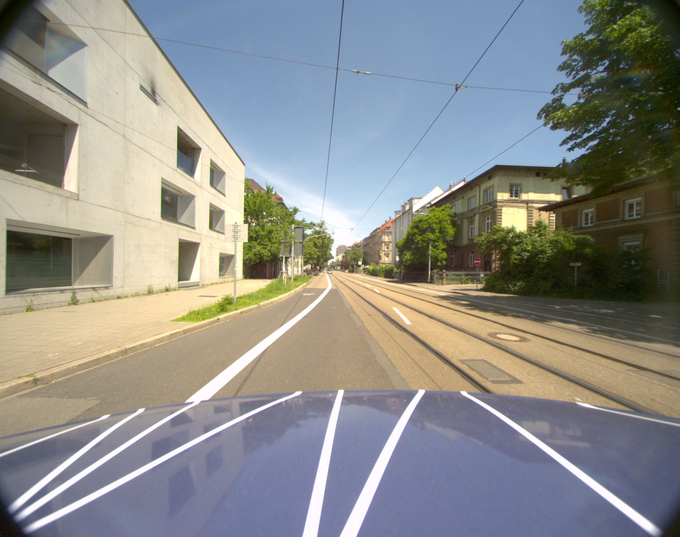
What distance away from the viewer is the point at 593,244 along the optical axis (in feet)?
47.4

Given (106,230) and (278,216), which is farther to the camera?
(278,216)

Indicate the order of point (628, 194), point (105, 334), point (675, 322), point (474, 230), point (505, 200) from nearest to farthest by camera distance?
point (105, 334)
point (675, 322)
point (628, 194)
point (505, 200)
point (474, 230)

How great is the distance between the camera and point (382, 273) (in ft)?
185

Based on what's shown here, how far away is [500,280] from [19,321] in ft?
79.0

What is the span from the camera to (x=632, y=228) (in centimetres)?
1540

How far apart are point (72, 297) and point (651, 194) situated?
29.5 meters

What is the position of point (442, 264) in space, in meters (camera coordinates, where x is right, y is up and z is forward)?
(15.24, 0.97, 36.04)

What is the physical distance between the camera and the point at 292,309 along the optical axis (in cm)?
1039

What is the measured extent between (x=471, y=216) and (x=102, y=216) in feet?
114

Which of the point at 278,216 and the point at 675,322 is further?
the point at 278,216

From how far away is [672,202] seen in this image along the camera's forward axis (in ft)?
44.8

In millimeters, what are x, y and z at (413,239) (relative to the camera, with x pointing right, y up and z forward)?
(9370, 4058, 30975)

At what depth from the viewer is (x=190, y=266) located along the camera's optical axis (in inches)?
649

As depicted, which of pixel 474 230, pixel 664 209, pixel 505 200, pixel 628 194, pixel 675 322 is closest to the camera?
pixel 675 322

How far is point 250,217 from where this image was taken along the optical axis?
33.2 metres

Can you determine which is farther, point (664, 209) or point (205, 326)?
point (664, 209)

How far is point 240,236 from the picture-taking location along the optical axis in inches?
389

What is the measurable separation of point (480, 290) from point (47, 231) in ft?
79.1

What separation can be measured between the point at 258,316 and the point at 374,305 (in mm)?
4853

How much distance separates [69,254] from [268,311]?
24.4 ft

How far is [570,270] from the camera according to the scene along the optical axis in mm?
14760

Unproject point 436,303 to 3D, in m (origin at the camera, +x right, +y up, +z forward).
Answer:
(4.60, -1.56, 11.59)
